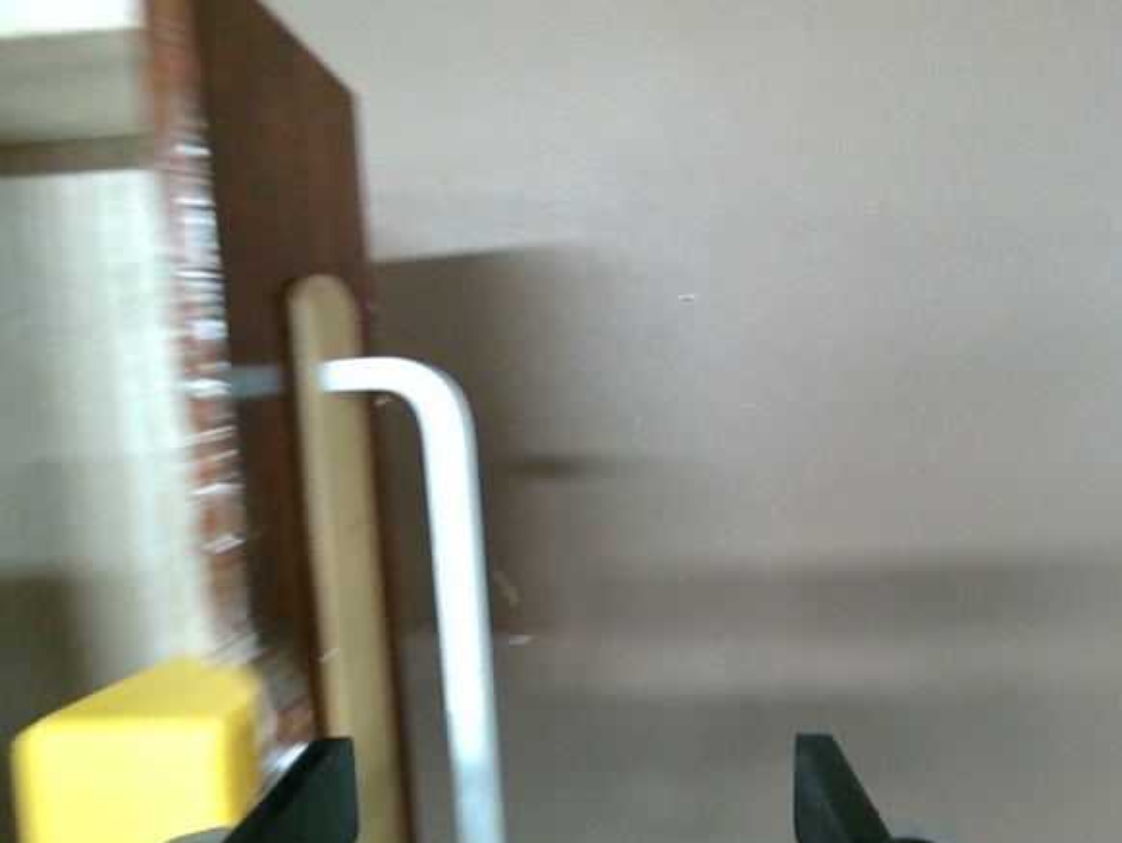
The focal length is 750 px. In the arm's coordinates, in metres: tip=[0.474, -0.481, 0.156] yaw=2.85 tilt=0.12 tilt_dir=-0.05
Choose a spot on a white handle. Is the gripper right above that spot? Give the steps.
White handle: at (434, 396)
Spot straight below the gripper: (641, 572)
Gap right in the picture: about -0.034 m
Gap up in the picture: about 0.079 m
Picture right, in the arm's axes = (cos(yaw), sin(yaw)) = (cos(2.85), sin(2.85)) = (-0.958, 0.287)
Picture up, in the arm's axes = (-sin(yaw), cos(yaw)) = (-0.287, -0.958)
Move = gap right * picture right + gap up * picture up = -0.034 * (-0.958, 0.287) + 0.079 * (-0.287, -0.958) = (0.010, -0.085) m
Target = tip + move = (0.474, -0.481) + (0.010, -0.085) = (0.484, -0.566) m
Length of the move = sqrt(0.010^2 + (-0.085)^2) = 0.086 m
Lined up (within 0.02 m)? 0.086 >= 0.02, so no
